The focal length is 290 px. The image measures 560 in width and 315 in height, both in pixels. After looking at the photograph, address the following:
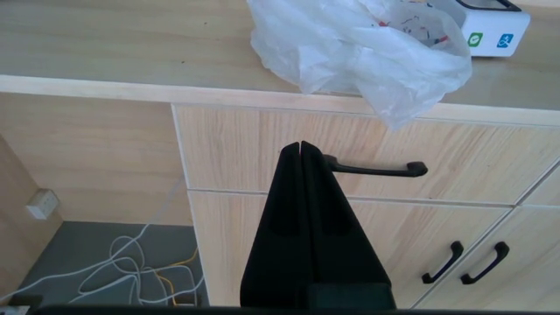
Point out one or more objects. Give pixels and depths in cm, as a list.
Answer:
- black handle (376, 168): 32.9 cm

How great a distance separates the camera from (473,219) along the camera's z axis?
409mm

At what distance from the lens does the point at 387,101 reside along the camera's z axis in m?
0.193

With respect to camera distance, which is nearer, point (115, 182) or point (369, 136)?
point (369, 136)

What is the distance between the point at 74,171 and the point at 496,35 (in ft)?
3.849

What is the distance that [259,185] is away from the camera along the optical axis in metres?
0.346

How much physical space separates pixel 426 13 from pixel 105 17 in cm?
40.0

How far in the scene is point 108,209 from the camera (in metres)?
1.106

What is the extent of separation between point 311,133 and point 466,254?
378 millimetres

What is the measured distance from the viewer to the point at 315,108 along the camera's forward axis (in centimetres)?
27.5

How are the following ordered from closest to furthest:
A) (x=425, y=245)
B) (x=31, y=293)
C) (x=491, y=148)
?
(x=491, y=148)
(x=425, y=245)
(x=31, y=293)

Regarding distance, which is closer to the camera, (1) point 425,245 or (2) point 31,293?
(1) point 425,245

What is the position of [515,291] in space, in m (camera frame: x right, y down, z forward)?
(0.481, 0.262, 0.590)

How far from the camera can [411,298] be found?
0.579m

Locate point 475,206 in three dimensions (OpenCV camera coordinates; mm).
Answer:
(264, 57, 390)

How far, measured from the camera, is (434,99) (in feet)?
0.625

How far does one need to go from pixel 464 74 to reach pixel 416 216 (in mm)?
233

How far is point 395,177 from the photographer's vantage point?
34.1 cm
